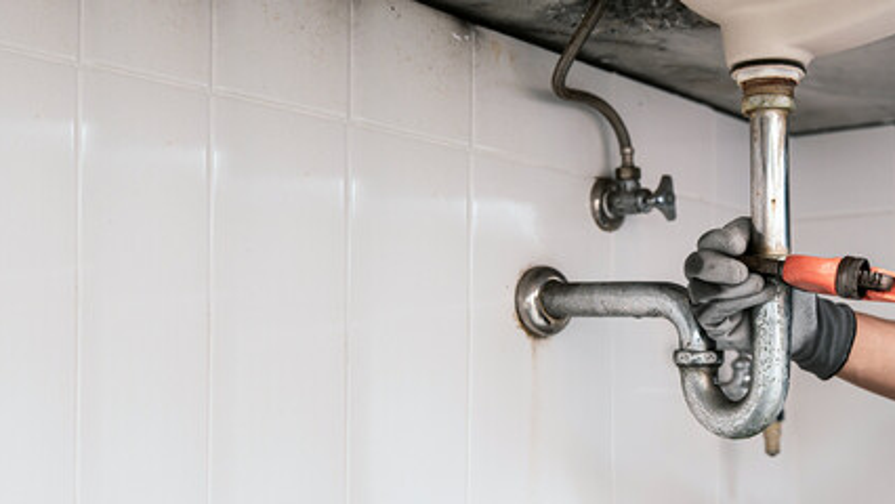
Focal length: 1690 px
Operator: Range to the metal pipe elbow @ [692, 343]?
Robot: 1.46 m
Operator: longest dimension the chrome drain pipe @ [772, 227]
Robot: 0.32 m
Operator: What's the camera depth reading for the chrome drain pipe @ [772, 227]?
Robot: 1.39 m
